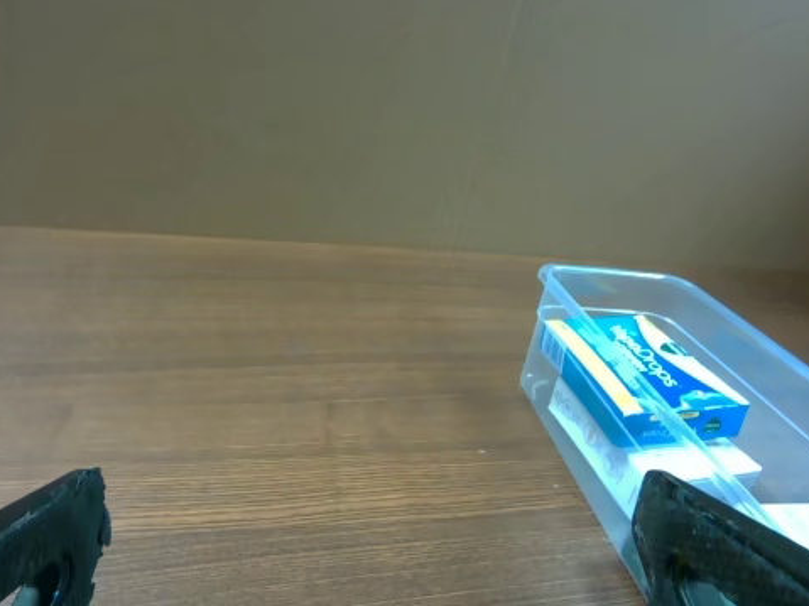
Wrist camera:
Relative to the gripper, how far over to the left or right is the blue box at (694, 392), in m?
right: 0.194 metres
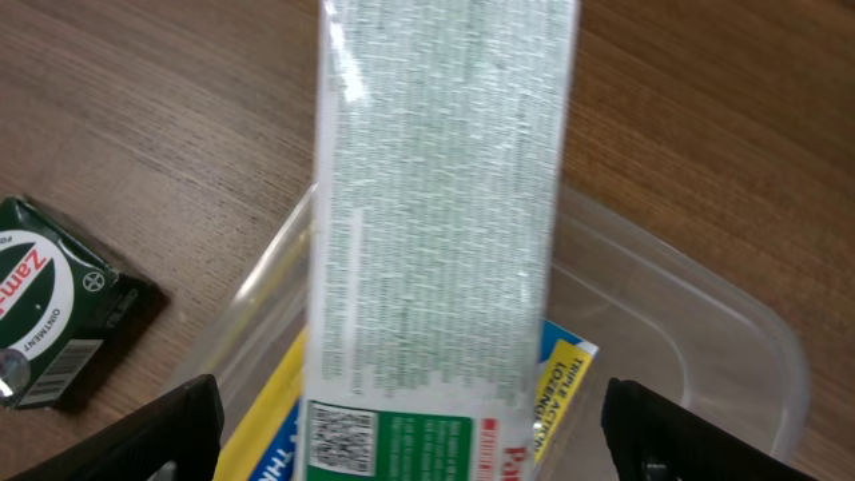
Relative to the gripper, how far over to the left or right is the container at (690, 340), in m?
right: 0.127 metres
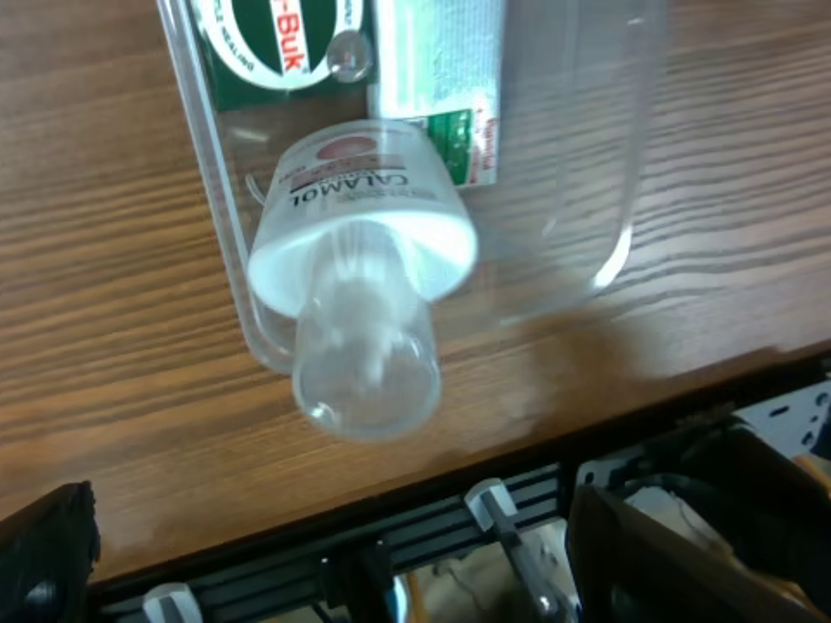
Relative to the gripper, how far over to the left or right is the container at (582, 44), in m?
right: 0.113 metres
